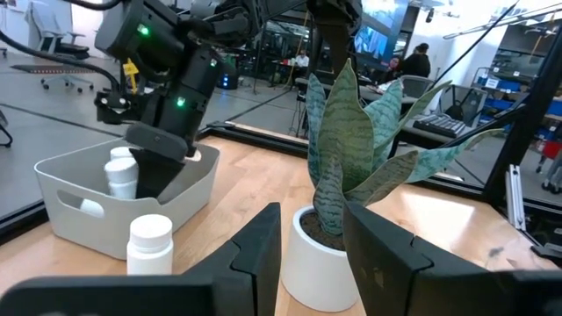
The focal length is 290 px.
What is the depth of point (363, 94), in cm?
122.6
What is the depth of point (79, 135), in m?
2.614
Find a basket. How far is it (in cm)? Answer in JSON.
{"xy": [106, 229], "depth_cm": 28.1}
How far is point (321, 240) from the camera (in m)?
0.290
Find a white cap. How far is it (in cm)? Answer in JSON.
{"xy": [151, 226], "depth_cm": 25.5}
